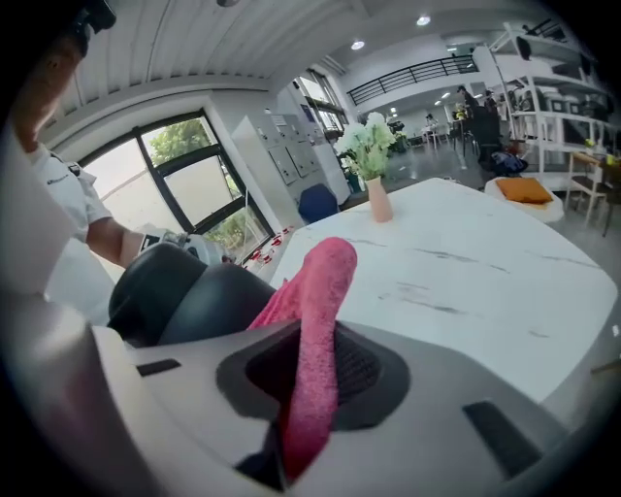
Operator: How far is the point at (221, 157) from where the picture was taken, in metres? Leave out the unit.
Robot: 1.618
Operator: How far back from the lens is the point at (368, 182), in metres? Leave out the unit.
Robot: 0.373
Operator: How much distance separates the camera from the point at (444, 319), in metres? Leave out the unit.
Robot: 0.146
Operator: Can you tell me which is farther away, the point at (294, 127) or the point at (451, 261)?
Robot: point at (294, 127)
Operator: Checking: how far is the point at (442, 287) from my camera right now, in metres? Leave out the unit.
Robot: 0.182
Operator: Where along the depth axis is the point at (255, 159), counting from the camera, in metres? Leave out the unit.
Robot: 1.470
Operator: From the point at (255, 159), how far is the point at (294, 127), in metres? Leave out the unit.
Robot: 0.754
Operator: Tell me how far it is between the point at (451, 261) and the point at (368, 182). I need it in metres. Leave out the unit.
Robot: 0.280
